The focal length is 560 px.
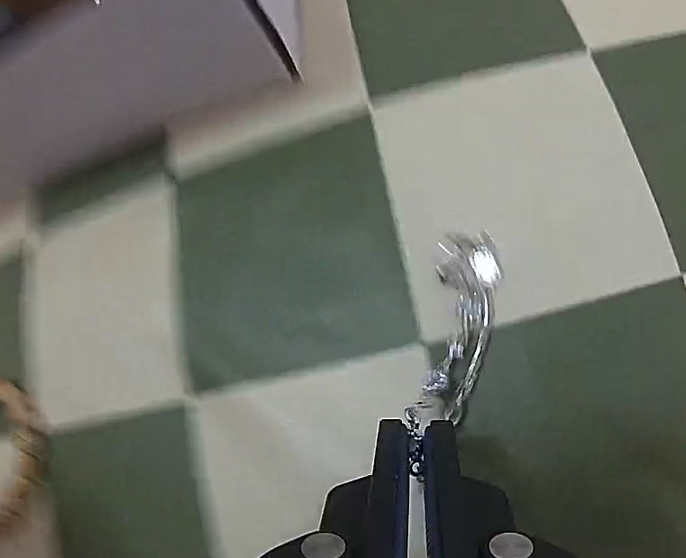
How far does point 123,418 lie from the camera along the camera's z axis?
17.7cm

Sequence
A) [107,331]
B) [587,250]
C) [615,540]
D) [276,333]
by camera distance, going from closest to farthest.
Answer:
[615,540] < [587,250] < [276,333] < [107,331]

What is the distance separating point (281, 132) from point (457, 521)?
0.141m

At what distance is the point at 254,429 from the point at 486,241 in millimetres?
88

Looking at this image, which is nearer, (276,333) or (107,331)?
(276,333)

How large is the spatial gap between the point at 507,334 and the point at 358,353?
0.042 meters

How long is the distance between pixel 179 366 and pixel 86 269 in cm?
6.1

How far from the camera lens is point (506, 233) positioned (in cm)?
15.3

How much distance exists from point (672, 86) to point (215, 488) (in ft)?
0.633

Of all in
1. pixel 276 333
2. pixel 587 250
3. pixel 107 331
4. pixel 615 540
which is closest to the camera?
pixel 615 540

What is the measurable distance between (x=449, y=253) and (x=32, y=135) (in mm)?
161

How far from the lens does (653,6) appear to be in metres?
0.159

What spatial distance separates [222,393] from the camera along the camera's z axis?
16.7cm

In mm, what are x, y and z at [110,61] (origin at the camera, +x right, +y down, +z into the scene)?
(-78, -70, 161)

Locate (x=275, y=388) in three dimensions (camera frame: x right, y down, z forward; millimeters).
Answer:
(-20, 32, 162)

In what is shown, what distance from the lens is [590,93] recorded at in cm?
15.7

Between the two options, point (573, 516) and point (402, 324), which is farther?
point (402, 324)

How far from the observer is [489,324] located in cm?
14.8

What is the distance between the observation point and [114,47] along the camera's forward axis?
15.5 centimetres

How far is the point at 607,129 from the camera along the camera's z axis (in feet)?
0.500

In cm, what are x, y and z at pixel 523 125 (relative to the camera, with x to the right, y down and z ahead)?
(5.5, -4.8, 16.1)

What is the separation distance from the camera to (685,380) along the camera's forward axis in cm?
12.7

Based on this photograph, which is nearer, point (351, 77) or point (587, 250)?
point (587, 250)
